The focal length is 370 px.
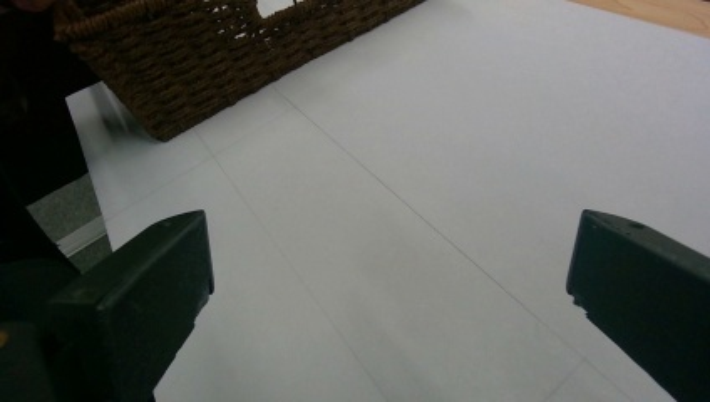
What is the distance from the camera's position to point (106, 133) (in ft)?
1.29

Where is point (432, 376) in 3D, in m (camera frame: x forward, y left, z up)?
(0.194, -0.042, -0.094)

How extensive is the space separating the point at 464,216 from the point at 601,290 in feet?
0.55

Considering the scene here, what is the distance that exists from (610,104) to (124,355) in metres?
0.34

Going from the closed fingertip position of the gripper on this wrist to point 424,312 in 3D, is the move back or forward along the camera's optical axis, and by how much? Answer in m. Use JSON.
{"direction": "forward", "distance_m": 0.103}

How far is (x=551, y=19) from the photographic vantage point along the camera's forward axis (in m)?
0.37

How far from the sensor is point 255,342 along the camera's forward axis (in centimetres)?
22.3

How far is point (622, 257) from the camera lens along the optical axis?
7.7 cm

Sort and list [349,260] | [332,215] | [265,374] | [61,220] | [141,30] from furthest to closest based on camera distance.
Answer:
1. [61,220]
2. [141,30]
3. [332,215]
4. [349,260]
5. [265,374]

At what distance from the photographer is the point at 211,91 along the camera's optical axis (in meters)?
0.36

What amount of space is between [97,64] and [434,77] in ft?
0.95

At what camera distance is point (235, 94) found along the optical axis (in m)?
0.37

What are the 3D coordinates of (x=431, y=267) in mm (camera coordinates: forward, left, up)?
(232, -49, -42)

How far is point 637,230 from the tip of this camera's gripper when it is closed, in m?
0.06

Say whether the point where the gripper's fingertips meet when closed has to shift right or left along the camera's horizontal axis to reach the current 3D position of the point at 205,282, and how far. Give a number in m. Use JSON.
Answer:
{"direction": "left", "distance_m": 0.045}

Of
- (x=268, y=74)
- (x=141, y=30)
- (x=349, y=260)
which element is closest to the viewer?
(x=349, y=260)

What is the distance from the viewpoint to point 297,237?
265mm

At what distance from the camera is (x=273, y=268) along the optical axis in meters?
0.25

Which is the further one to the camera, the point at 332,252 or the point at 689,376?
the point at 332,252

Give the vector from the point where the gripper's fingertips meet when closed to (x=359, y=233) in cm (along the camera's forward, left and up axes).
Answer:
(14.4, 0.5, -1.7)

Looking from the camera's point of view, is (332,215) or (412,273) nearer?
(412,273)

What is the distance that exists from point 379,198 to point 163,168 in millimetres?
212

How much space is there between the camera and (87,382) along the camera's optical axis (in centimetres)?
5.6

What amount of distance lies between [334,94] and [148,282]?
31.7cm

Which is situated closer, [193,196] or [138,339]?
[138,339]

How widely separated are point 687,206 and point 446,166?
14.9cm

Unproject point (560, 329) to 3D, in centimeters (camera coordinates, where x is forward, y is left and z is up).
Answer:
(19.6, -11.1, -7.0)
